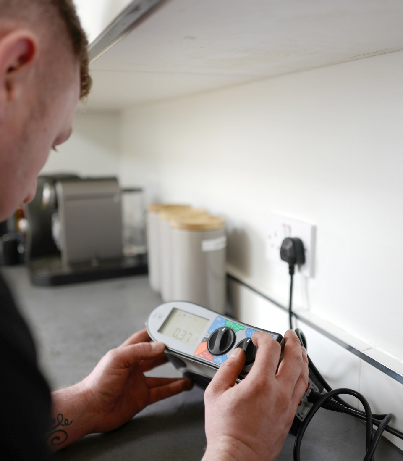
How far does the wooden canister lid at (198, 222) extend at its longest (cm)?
Roughly 9.3 cm.
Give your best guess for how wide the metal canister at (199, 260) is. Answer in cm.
Roughly 9.0 cm.
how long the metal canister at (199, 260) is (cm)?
Roughly 15.2 cm.
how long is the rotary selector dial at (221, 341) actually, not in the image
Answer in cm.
Roughly 4.1 cm.
